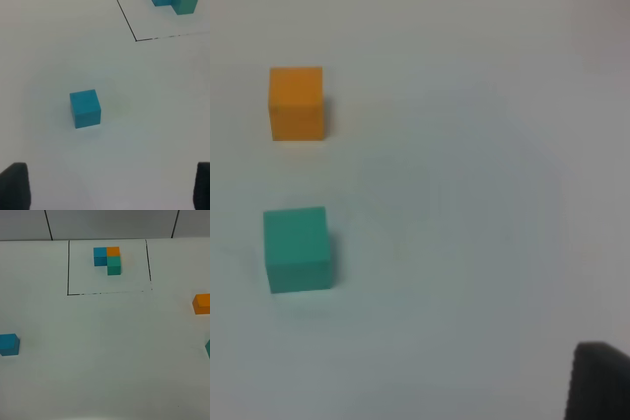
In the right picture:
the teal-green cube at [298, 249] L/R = left
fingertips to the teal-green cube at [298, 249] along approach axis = 9 inches
